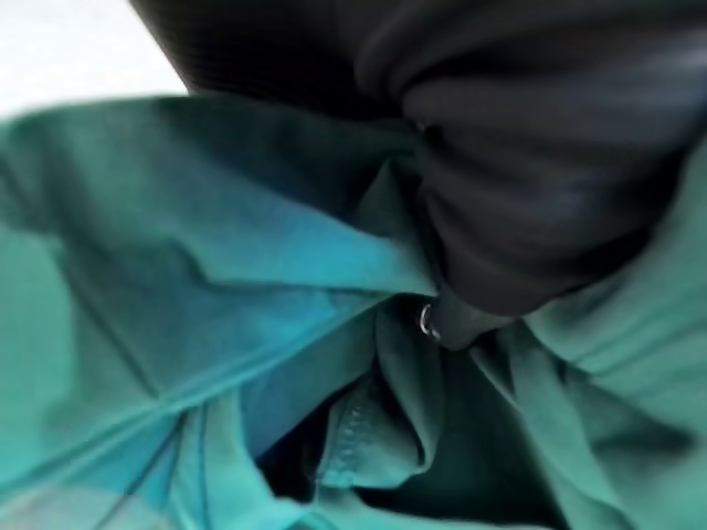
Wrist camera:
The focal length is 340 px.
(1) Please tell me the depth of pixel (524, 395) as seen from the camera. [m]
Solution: 0.080
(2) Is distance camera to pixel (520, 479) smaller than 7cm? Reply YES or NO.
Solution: NO
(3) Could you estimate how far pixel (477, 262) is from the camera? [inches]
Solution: 2.6
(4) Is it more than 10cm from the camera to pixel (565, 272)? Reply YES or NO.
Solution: NO
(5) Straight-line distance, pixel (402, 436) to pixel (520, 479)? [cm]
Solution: 3.5
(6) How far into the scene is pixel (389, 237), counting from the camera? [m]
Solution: 0.071
